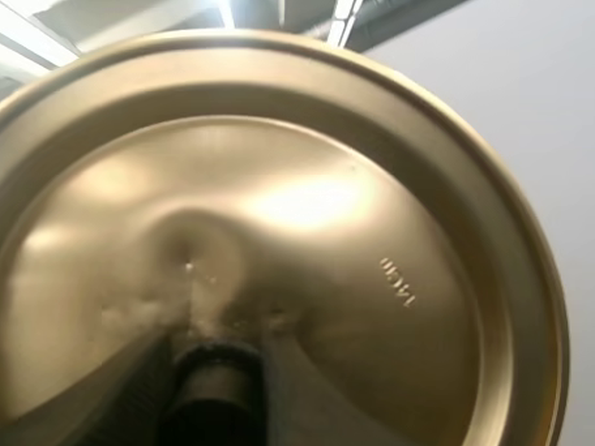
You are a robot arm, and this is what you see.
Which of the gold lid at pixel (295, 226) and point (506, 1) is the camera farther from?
point (506, 1)

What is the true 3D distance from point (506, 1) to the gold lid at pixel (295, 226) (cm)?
44.0 centimeters

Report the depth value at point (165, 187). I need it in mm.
130 millimeters

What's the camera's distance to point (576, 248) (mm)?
486 millimeters

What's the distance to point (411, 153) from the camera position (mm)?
128 millimeters

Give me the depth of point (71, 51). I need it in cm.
261.1 centimeters

